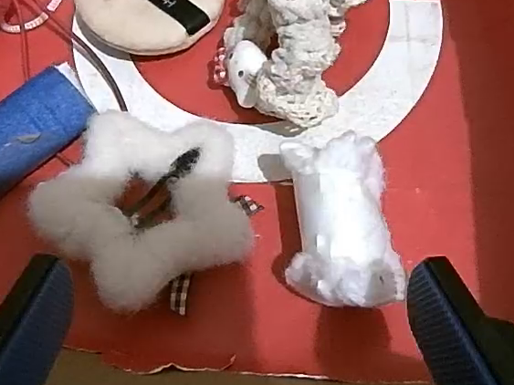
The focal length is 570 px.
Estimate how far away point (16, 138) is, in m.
0.167
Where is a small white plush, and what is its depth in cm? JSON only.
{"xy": [70, 209], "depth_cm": 15.3}
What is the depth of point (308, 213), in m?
0.144
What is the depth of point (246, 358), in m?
0.144
